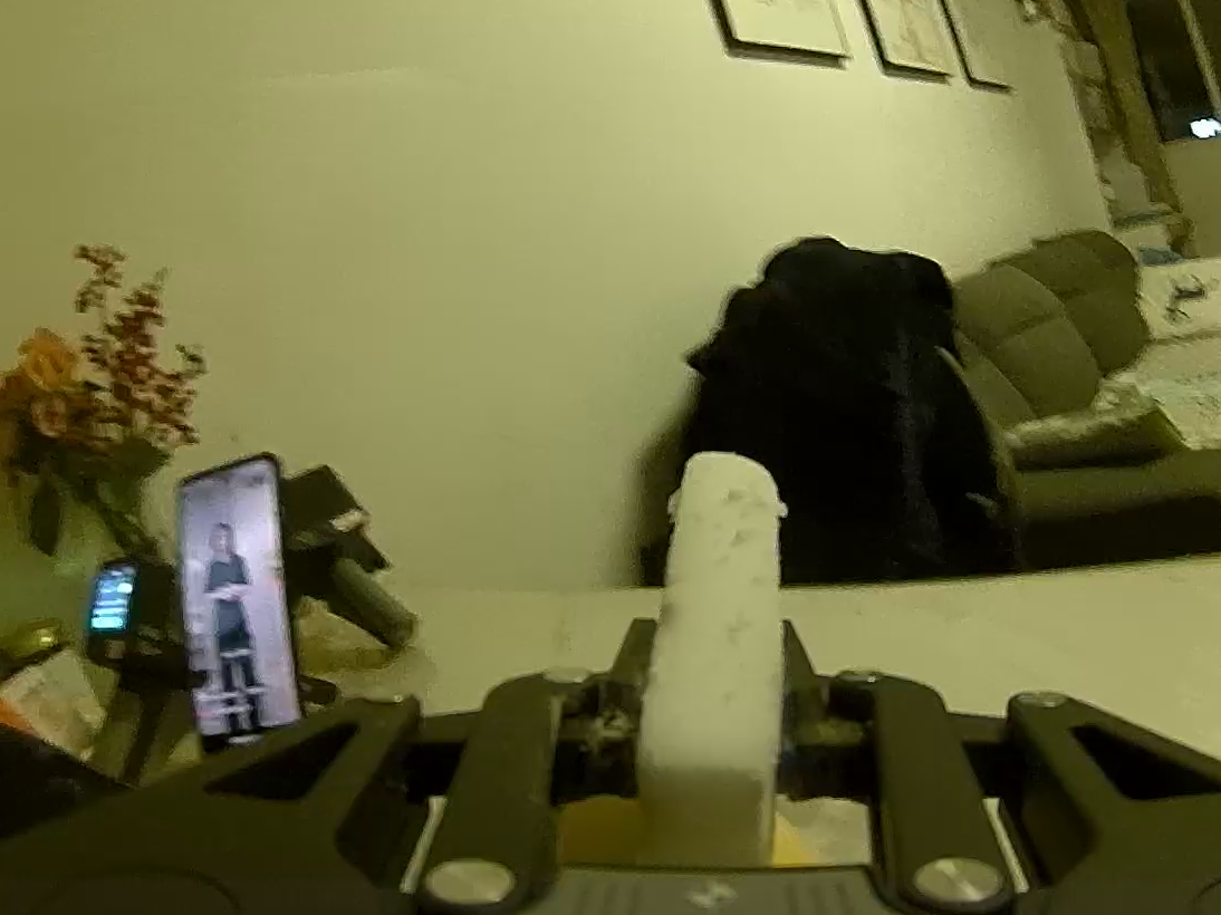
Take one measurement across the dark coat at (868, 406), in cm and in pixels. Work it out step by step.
Actual size ≈ 38.5 cm
Edges: (690, 421), (970, 399)
Size in pixels = √((970 - 690)² + (421 - 399)²) = 281 px
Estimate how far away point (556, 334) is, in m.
1.13
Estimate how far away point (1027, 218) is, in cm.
264.5
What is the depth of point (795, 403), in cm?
106.4
